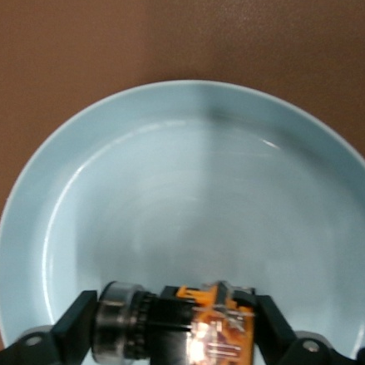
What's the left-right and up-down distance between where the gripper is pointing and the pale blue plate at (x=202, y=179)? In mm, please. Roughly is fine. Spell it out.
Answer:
thirteen millimetres right / sixty-nine millimetres up
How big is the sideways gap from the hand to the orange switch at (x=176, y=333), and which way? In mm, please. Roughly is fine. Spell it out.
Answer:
three millimetres right
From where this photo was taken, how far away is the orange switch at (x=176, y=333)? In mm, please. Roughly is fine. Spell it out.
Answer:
one hundred twenty-one millimetres
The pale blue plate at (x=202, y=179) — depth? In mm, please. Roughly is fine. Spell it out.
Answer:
one hundred forty-eight millimetres
